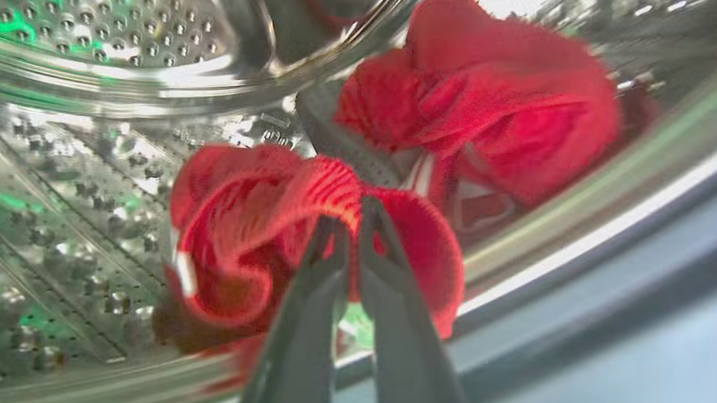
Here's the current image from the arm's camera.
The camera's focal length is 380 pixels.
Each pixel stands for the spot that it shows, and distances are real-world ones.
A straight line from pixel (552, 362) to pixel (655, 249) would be 54 mm long.
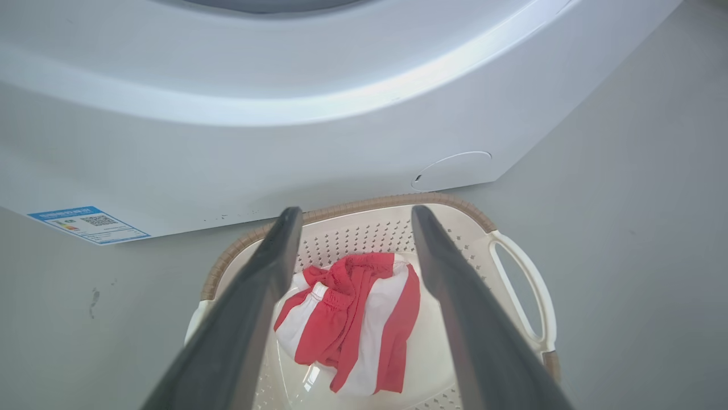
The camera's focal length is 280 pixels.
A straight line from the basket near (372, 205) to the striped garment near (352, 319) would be 135 mm long.
